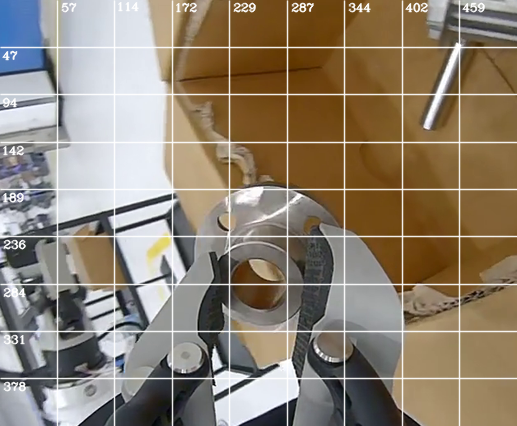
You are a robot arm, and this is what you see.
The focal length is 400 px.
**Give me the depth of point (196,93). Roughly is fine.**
32 centimetres

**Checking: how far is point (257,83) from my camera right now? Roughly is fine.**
35 centimetres

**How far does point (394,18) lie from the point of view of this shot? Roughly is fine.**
31 centimetres

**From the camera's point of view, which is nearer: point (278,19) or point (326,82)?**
Point (278,19)

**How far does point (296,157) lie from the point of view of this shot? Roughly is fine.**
34 centimetres

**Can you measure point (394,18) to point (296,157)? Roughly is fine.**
13 centimetres

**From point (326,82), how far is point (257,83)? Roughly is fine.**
7 centimetres

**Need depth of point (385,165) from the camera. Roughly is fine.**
36 centimetres

